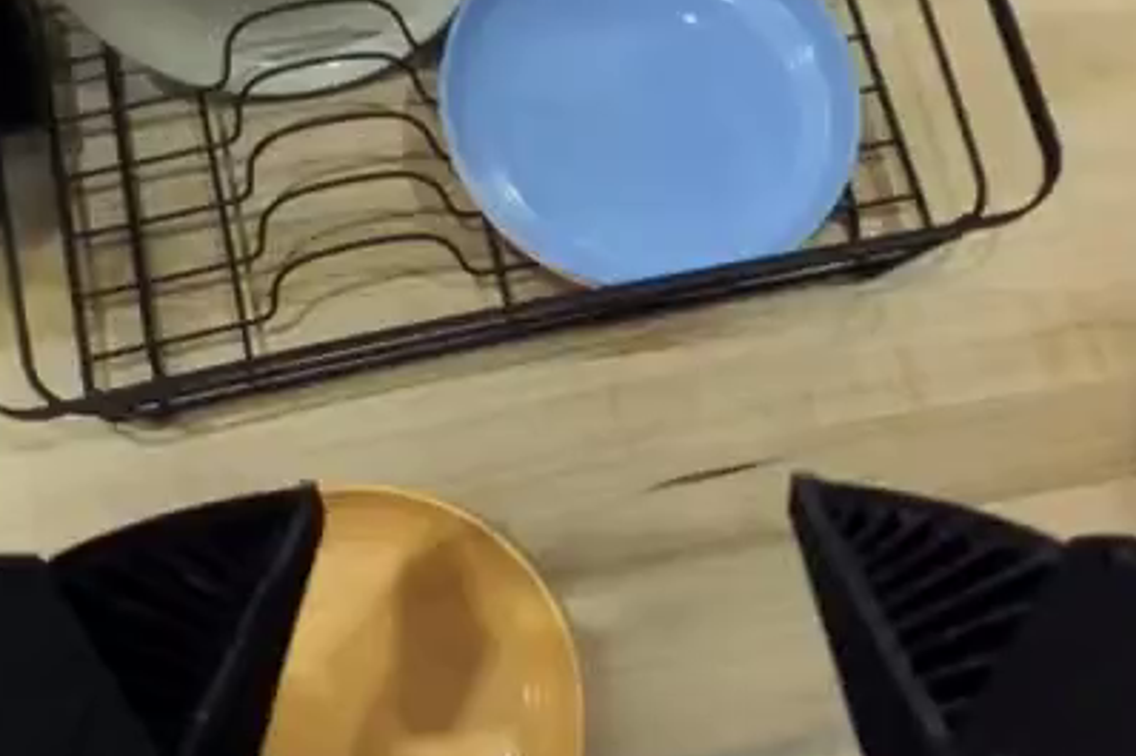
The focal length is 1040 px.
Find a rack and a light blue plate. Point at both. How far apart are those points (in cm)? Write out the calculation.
Rack: pixel (238, 249), depth ≈ 45.6 cm
Light blue plate: pixel (646, 75), depth ≈ 46.2 cm
Gap in the image plane ≈ 19.5 cm
Depth gap = 46.2 − 45.6 = 0.6 cm
Total distance = √(gap in the image plane² + depth gap²) = √(19.5² + 0.6²) = 19.5 cm
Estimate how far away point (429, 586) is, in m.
0.424
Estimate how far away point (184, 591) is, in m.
0.153
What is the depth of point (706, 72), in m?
0.464
